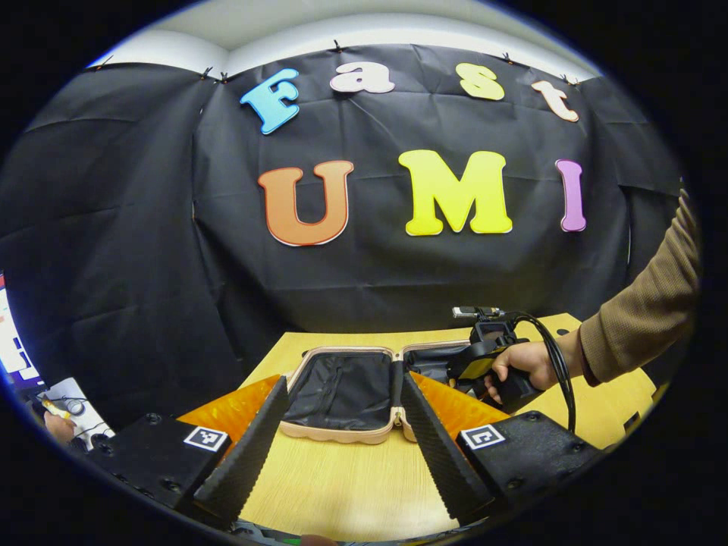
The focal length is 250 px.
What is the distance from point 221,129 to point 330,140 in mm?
431

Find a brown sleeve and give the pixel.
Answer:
[646,318]

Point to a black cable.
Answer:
(559, 371)

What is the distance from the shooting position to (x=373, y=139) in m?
0.617

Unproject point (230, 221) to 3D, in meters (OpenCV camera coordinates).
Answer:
(-0.432, -0.196, 0.684)

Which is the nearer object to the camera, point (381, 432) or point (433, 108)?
point (381, 432)

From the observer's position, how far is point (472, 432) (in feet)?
0.215

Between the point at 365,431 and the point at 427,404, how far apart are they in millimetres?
293

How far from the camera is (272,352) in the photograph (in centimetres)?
62.8

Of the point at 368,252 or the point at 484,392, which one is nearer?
the point at 484,392

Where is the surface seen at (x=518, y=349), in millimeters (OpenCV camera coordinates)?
(195, 106, 242)

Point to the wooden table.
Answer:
[335, 485]

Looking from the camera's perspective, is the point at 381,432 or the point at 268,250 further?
the point at 268,250

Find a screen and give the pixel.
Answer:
[5,334]

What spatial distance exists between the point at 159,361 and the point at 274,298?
1.568 ft

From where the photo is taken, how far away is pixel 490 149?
0.574m

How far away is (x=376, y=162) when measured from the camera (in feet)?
2.077

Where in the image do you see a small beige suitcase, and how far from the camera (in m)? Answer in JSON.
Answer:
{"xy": [335, 434], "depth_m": 0.302}

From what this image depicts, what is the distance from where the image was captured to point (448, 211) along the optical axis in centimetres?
63.3

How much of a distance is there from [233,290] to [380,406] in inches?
25.02

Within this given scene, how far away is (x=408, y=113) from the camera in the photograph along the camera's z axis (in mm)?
582

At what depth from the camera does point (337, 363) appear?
1.697ft
